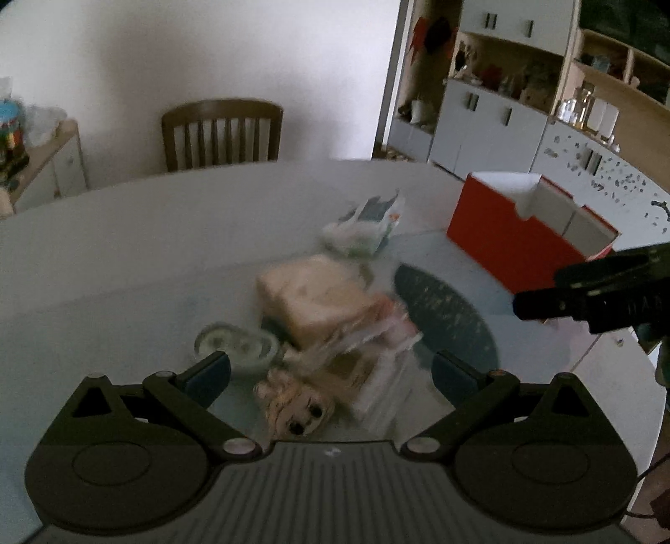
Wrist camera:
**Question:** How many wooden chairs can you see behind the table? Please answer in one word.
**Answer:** One

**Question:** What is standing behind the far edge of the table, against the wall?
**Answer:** A wooden chair

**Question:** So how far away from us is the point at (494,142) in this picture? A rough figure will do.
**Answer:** Roughly 196 cm.

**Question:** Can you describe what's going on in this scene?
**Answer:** A gripper with dark jaws is reaching over a pale table with a small pile of assorted items in the middle, including a toy with big dark eyes and some plastic-wrapped things. An open container sits off to the right, with another dark gripper near it. Behind the table are a plain wall, some seating and white cabinets with shelves.

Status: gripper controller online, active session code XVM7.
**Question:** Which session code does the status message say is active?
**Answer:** The active session code is XVM7.

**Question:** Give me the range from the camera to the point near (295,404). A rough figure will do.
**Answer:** Roughly 20 cm.

